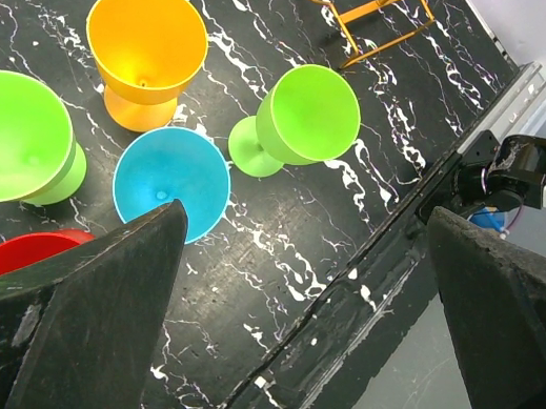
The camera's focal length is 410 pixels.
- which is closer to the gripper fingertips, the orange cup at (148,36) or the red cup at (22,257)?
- The red cup
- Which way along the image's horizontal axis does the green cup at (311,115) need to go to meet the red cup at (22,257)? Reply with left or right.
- Left
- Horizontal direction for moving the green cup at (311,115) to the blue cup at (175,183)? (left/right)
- Left
